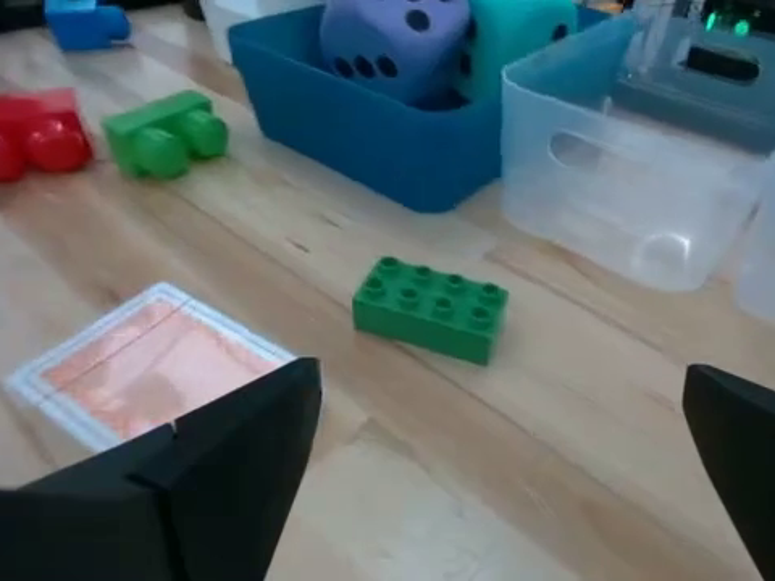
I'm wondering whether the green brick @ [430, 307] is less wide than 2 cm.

No.

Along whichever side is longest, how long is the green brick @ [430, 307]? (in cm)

6.4

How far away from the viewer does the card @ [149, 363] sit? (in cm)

20.0

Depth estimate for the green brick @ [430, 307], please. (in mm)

233

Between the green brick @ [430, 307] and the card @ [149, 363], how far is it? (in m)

0.112

